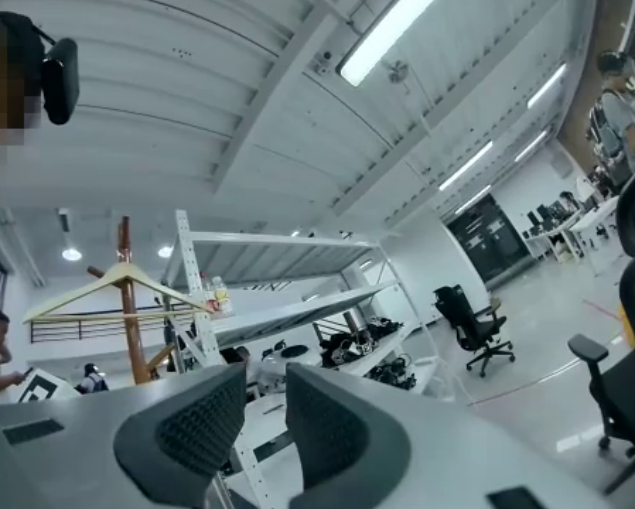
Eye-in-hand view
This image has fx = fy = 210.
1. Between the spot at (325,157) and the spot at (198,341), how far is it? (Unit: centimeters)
~221.5 cm.
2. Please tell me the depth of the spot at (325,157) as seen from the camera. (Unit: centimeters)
~232.2 cm.
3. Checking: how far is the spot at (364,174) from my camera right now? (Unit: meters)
~2.953 m.
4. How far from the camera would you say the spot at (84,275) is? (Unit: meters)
~3.814 m.
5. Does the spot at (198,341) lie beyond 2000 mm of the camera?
No.
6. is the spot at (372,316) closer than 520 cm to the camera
Yes.
